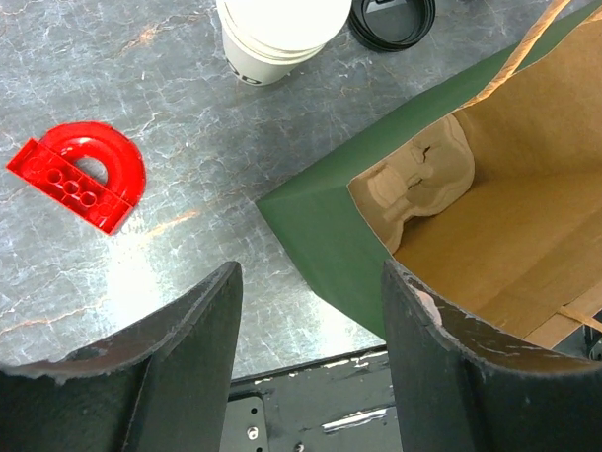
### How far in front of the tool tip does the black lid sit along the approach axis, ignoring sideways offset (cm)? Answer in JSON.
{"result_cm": 35.5}

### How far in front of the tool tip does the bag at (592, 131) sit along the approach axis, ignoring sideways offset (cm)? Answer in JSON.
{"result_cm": 14.7}

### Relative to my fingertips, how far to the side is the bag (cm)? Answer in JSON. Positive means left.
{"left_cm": -19.3}

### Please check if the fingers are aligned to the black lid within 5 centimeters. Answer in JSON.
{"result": false}

